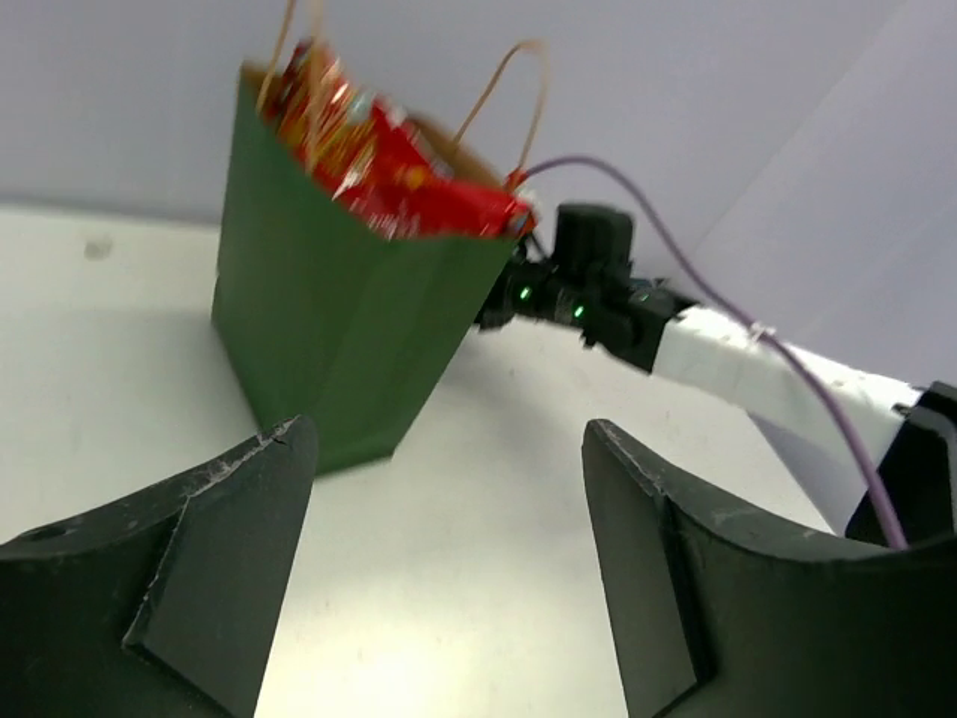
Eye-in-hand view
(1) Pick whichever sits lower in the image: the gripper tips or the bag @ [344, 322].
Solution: the gripper tips
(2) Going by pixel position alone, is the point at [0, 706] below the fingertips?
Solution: yes
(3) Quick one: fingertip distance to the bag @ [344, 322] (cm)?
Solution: 24.8 cm
